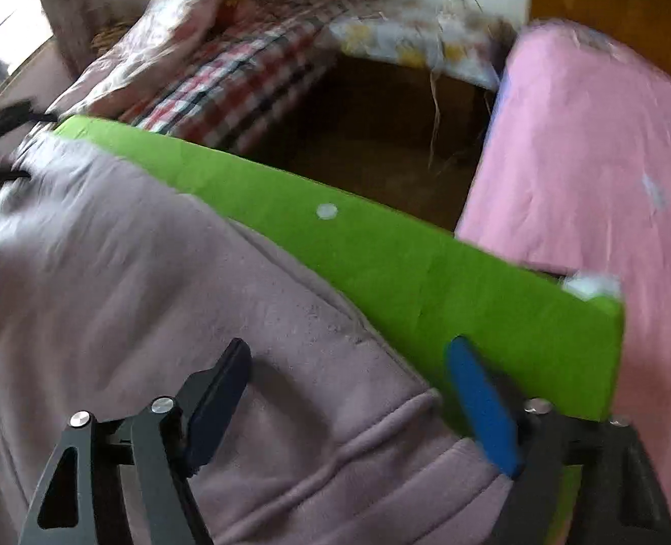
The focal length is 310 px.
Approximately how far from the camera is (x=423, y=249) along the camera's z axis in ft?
0.466

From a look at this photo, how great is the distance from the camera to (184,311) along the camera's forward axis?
0.462ft

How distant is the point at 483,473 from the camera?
0.083 metres

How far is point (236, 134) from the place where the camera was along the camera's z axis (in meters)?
0.742

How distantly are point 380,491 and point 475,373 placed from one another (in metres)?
0.053

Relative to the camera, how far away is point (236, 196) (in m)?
0.177

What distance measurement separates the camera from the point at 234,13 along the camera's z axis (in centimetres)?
76.2

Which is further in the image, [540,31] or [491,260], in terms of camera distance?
[540,31]

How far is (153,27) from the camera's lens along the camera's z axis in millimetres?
796

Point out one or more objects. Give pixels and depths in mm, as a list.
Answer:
- ribbed waistband [346,461]: 97 mm

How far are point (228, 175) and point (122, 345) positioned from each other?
122mm

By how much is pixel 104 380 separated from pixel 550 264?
330 millimetres

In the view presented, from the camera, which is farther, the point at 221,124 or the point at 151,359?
the point at 221,124

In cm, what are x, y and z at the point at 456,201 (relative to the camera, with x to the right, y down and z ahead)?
(35.4, -20.7, 85.4)

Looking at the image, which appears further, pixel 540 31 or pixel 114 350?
pixel 540 31

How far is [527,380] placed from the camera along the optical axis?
0.106 meters

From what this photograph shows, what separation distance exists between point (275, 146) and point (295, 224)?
0.880 m

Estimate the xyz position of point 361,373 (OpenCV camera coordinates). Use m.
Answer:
(0.010, 0.038, 0.112)
